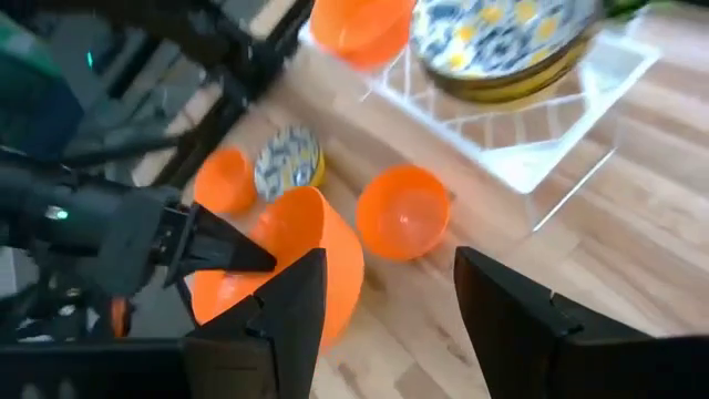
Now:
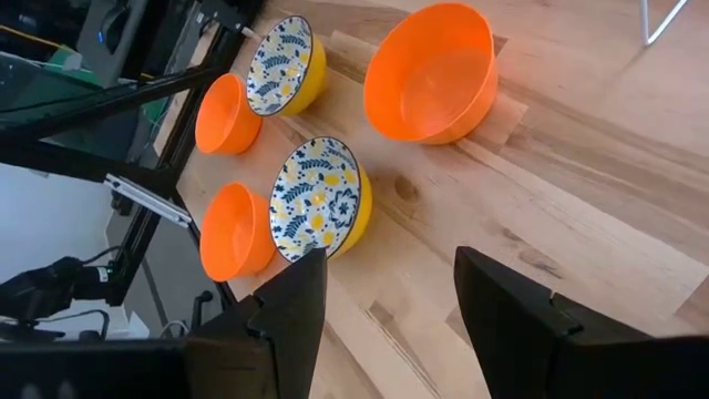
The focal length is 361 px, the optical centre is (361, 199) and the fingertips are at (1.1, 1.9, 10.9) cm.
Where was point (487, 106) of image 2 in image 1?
[439, 239]
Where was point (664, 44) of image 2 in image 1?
[542, 234]
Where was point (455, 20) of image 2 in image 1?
[426, 179]
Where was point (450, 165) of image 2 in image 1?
[409, 274]
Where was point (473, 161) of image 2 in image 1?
[426, 274]
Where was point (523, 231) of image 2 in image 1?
[451, 330]
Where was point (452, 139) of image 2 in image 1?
[413, 257]
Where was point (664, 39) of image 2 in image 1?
[542, 231]
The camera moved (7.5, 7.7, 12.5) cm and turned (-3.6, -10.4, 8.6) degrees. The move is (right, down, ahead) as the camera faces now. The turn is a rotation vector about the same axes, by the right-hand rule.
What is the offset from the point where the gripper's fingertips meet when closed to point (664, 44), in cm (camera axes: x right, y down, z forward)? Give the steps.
Match in image 1: (542, 234)
Lens distortion: small
With the camera's turn undone = (542, 234) rotated by (3.6, 10.4, -8.6) degrees = (635, 178)
Parallax in y = 178 - 44 = 134 px
Pixels from centre = 178 - 199 = -21 px
Depth = (focal length * move down - pixels from centre * move ahead) / parallax = (361 * 7.7 - (-21) * 12.5) / 134 = (2779.7 - (-262.5)) / 134 = 3042.2 / 134 = 22.7 cm
Right of the camera: about 19.2 cm
Down from the camera: about -9.8 cm
Offset = (right, down, depth) - fingertips = (19.2, -9.8, 22.7) - (1.1, 1.9, 10.9) = (18.1, -11.7, 11.8) cm
Between the fingers? no
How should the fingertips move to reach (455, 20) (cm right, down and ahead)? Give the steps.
Match in image 1: (426, 179)
Lens distortion: small
With the camera's turn undone = (426, 179) rotated by (3.6, 10.4, -8.6) degrees = (491, 139)
Parallax in y = 139 - 20 = 119 px
Pixels from centre = 139 - 199 = -60 px
Depth = (focal length * move down - pixels from centre * move ahead) / parallax = (361 * 7.7 - (-60) * 12.5) / 119 = (2779.7 - (-750)) / 119 = 3529.7 / 119 = 29.7 cm
Right of the camera: about 7.8 cm
Down from the camera: about -14.9 cm
Offset = (right, down, depth) - fingertips = (7.8, -14.9, 29.7) - (1.1, 1.9, 10.9) = (6.7, -16.8, 18.8) cm
Between the fingers? no
